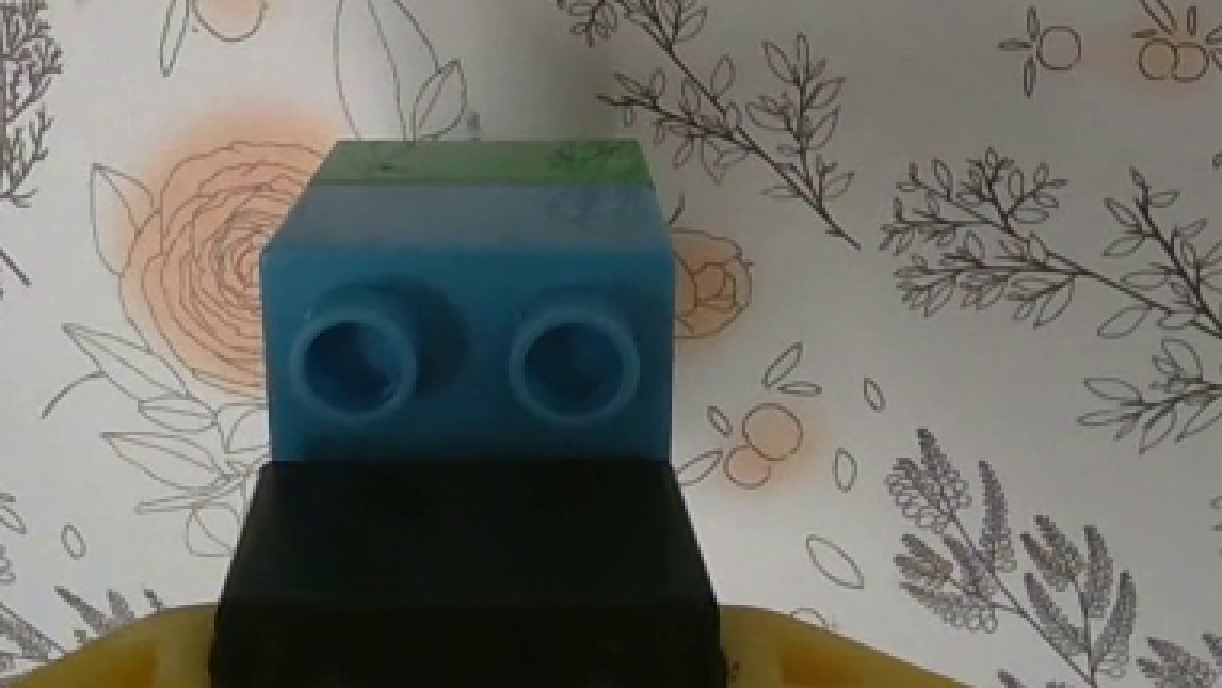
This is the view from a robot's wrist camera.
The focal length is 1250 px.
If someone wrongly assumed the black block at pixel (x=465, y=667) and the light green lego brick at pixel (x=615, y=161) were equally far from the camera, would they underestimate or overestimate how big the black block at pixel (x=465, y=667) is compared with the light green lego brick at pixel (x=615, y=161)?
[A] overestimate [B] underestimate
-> A
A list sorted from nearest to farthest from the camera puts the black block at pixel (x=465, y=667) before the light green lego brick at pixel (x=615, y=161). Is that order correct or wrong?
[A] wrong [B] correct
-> B
